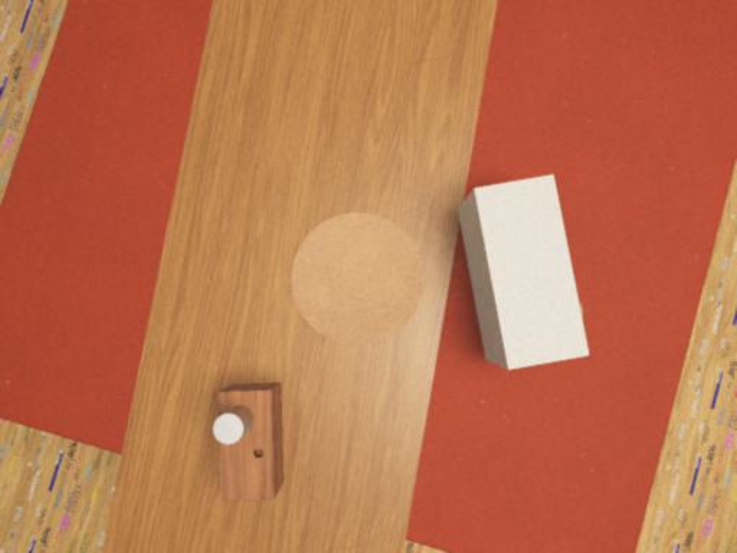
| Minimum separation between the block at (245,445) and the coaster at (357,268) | 5 cm |
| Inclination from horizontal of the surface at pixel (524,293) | 0 deg |
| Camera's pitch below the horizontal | 86 deg |
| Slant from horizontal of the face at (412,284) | 0 deg |
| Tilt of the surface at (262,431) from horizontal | 0 deg |
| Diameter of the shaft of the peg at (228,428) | 2 cm |
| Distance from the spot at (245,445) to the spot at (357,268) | 15 cm |
